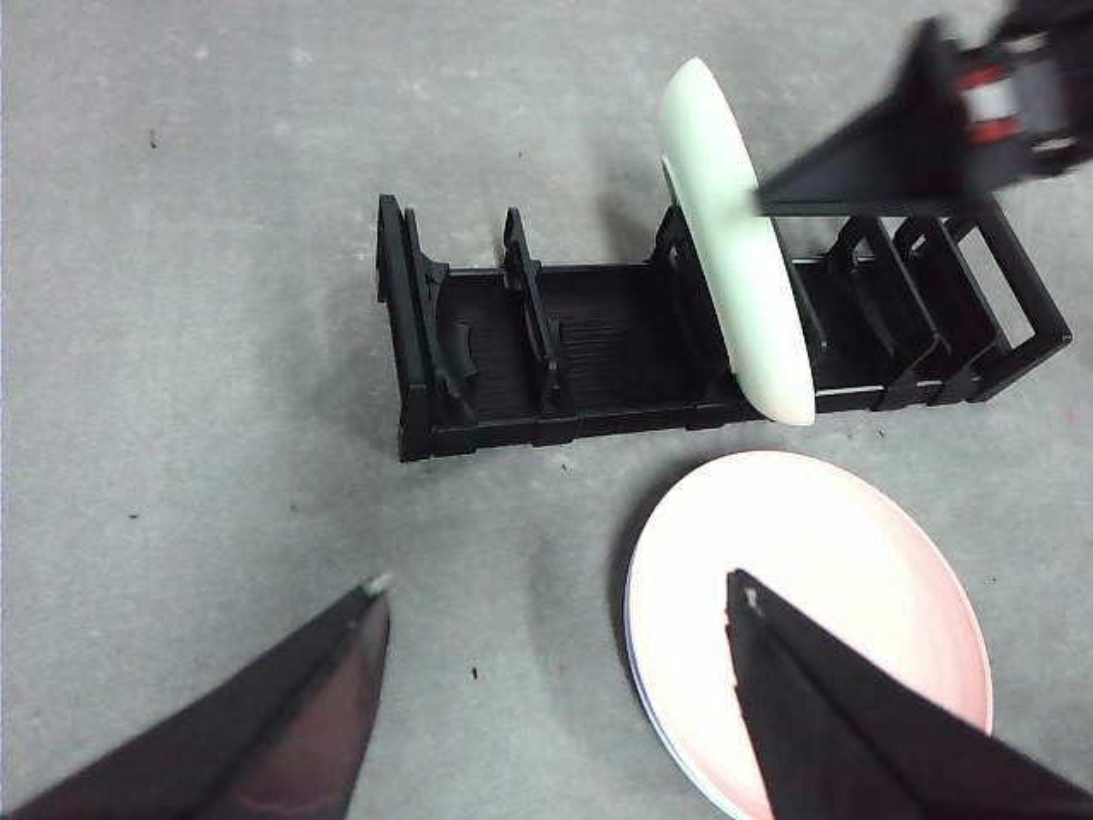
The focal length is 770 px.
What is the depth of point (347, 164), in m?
0.510
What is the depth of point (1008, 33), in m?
0.273
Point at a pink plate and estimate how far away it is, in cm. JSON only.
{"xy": [822, 598], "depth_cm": 43.5}
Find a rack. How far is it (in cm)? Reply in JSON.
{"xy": [581, 359], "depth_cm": 46.7}
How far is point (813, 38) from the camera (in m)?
0.697
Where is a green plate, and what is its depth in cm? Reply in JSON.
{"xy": [733, 257], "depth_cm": 32.8}
